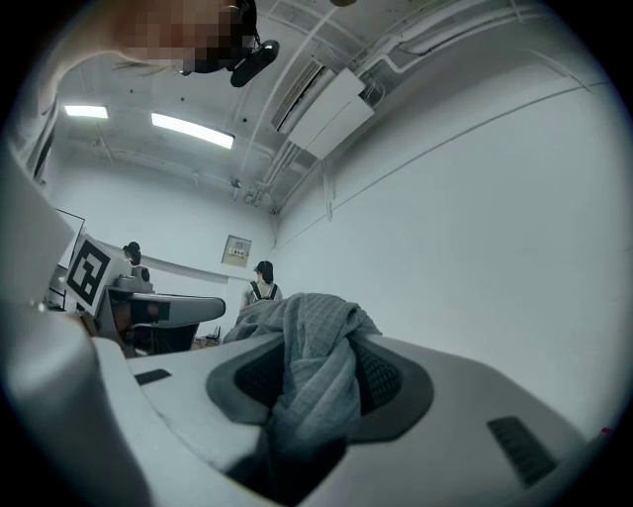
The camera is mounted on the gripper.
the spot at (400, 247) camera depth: 0.91 m
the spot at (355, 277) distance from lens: 1.16 m
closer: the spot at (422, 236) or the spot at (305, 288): The spot at (422, 236)
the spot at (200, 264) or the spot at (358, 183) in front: The spot at (358, 183)
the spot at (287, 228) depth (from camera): 2.73 m
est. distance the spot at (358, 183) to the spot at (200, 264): 2.82 m
